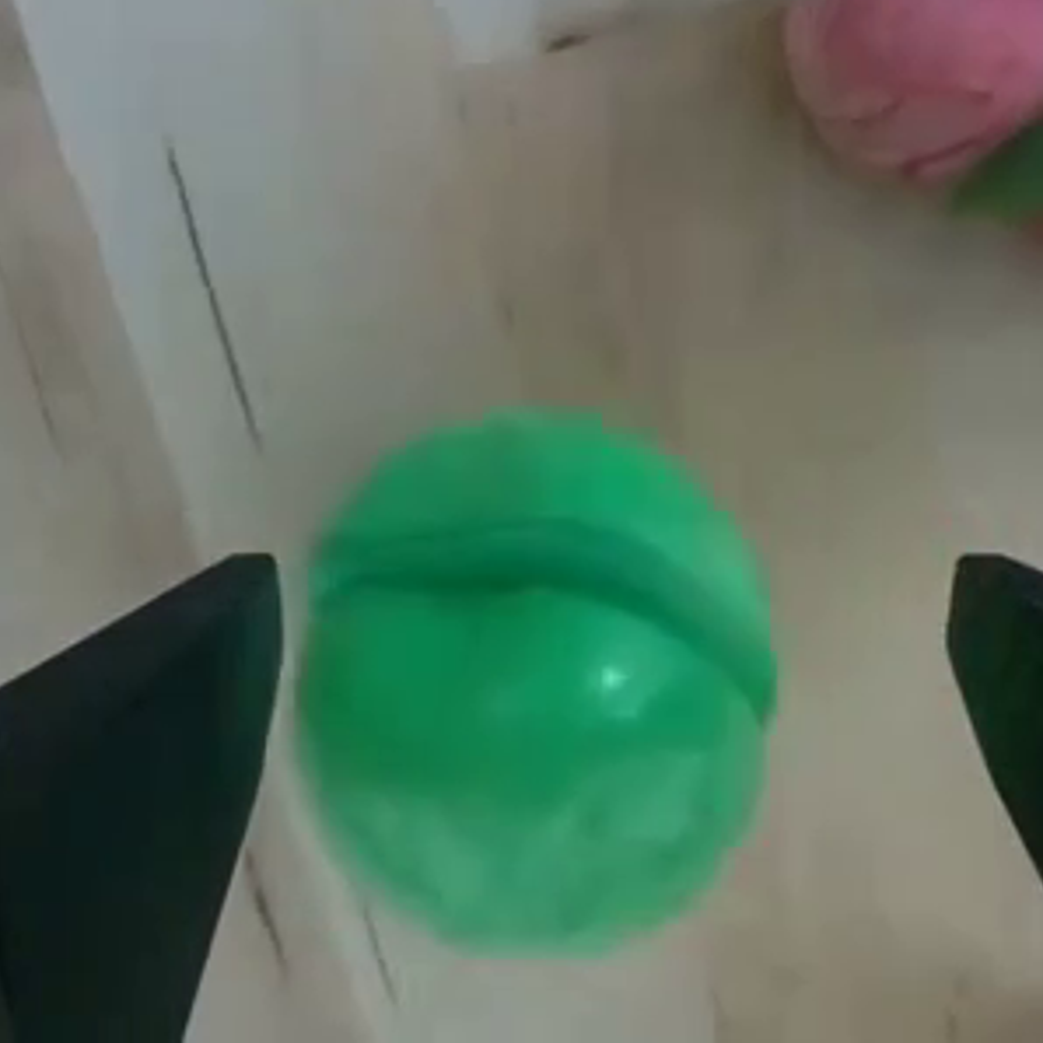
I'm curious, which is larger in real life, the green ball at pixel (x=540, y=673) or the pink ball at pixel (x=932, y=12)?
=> the green ball
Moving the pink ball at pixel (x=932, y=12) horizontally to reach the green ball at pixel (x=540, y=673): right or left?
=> left
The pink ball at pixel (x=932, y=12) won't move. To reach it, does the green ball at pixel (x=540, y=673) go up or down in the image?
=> up
